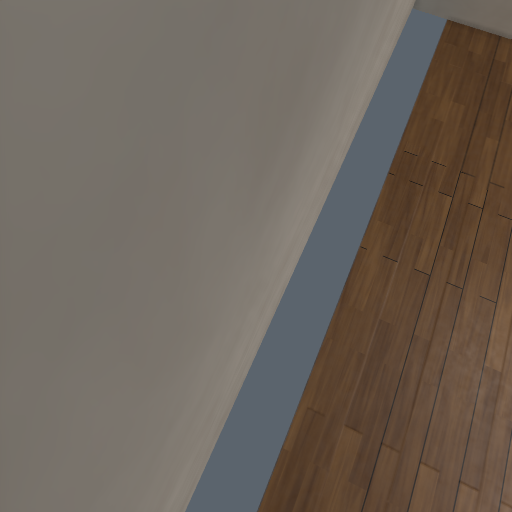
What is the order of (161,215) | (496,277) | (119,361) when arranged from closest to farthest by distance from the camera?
(161,215)
(119,361)
(496,277)

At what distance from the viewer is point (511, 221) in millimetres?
2169

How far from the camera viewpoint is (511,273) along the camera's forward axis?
2.039 metres

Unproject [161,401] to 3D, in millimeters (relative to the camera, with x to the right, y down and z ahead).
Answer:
(-76, 117, 301)

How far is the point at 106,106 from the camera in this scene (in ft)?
0.321

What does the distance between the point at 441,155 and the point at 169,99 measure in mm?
2584

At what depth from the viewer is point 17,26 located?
67 millimetres

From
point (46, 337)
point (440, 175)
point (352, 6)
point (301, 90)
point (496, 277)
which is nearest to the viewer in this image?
point (46, 337)

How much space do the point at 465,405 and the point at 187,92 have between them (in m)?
2.068

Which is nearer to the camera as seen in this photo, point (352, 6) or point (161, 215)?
point (161, 215)

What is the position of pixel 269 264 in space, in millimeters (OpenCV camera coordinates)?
(24, 15, 660)

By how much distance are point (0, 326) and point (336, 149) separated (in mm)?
1135

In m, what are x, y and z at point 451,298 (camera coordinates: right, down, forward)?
(1.034, 0.225, 1.973)

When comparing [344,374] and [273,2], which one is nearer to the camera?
[273,2]

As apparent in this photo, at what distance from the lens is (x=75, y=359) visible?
0.138m

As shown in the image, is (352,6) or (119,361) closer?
(119,361)

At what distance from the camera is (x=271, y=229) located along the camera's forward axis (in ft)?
1.630

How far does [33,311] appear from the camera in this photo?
10.4cm

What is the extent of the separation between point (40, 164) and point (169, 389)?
0.262 meters

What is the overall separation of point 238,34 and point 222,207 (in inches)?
4.08

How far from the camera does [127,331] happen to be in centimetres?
17.4

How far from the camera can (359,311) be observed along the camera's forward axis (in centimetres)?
193.0

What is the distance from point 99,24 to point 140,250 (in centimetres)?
8.5
